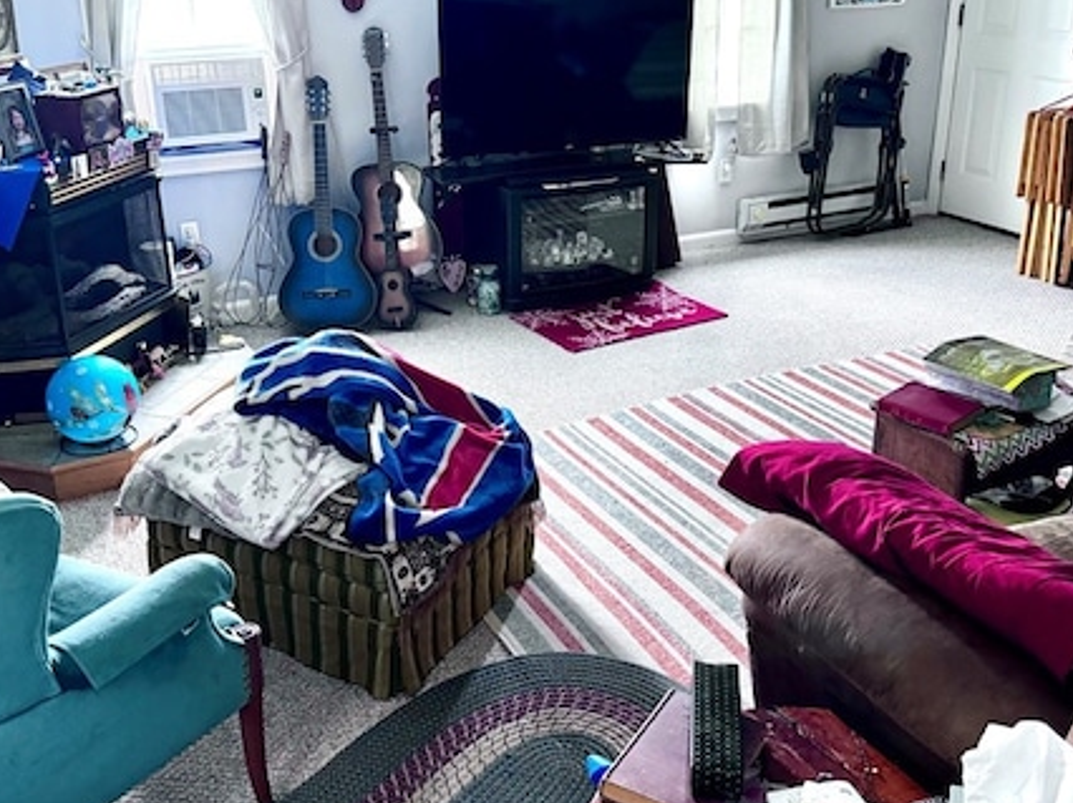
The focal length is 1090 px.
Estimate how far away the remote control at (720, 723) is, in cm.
141.5
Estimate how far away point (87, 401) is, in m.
3.268
